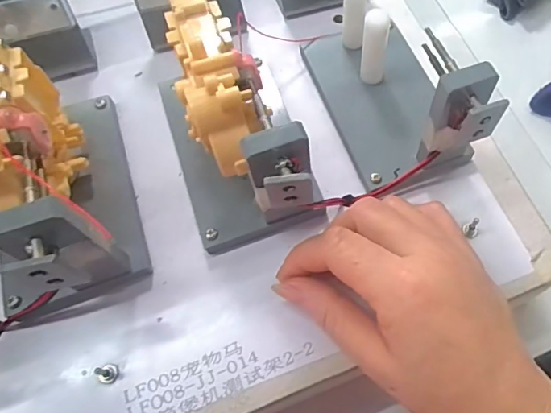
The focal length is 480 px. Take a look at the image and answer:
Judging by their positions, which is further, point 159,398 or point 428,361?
point 159,398

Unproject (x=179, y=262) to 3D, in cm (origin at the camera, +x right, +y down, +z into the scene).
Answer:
(-5.0, 3.0, 27.3)

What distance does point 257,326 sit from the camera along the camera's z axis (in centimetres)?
25.3

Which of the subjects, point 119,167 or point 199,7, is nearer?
point 199,7

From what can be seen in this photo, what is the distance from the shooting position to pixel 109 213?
28.3cm

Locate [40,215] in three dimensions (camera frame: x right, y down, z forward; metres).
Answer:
(-0.087, 0.003, 0.199)

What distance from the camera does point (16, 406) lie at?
0.25 metres

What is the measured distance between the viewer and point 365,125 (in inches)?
11.43

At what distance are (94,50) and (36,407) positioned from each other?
0.22 m

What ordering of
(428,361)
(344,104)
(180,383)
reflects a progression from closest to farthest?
(428,361)
(180,383)
(344,104)

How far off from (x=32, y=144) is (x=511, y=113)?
334 mm

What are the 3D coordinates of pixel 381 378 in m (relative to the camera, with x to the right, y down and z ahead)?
(0.049, 0.078, 0.215)

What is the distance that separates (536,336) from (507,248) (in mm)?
84

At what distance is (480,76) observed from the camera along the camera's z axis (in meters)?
0.21

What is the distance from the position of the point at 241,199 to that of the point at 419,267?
0.11 meters

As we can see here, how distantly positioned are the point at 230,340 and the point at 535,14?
0.40m

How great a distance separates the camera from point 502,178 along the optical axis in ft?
0.89

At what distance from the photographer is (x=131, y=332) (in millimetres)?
258

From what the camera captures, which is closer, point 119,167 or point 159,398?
point 159,398

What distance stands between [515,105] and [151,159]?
0.29 meters

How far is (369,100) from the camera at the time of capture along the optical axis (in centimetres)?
29.6

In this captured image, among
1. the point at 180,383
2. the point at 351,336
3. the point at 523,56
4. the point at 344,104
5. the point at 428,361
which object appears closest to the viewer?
the point at 428,361

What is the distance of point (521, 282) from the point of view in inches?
9.66
